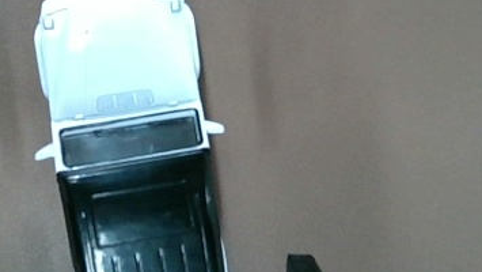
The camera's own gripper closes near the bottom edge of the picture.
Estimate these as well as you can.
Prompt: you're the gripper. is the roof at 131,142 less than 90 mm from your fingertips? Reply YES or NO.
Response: YES.

